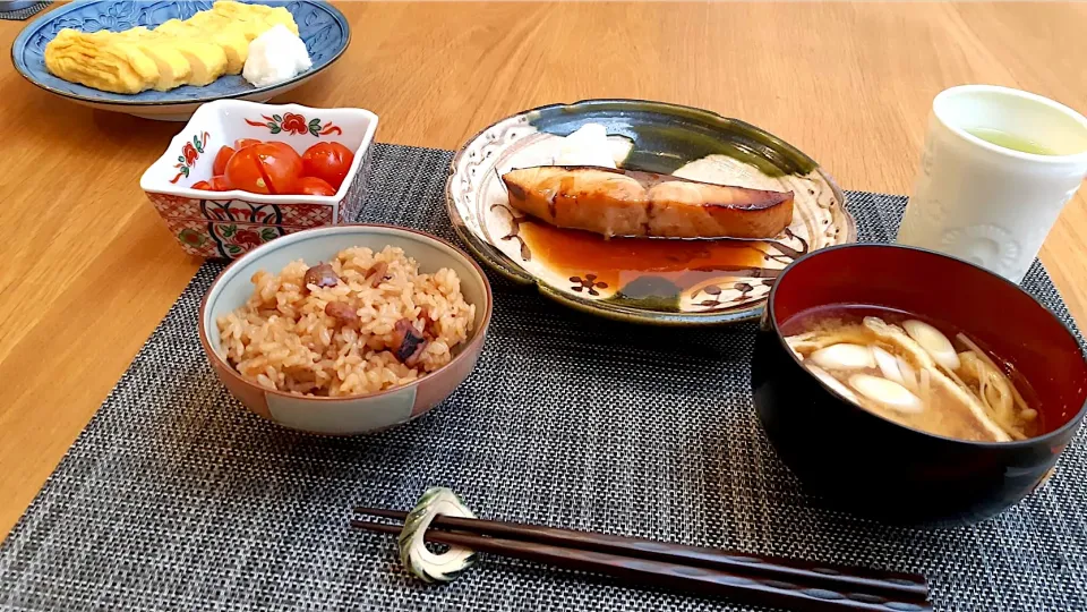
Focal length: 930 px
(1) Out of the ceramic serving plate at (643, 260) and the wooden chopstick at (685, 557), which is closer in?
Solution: The wooden chopstick
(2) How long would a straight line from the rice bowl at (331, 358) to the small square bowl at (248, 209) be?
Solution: 11.8 cm
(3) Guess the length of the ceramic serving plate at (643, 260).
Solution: 21.3 cm
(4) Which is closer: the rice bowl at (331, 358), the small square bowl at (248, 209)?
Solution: The rice bowl
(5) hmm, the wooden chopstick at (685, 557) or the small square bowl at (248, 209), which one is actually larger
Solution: The wooden chopstick
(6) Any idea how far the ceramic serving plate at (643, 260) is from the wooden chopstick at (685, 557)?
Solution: 17.8 cm
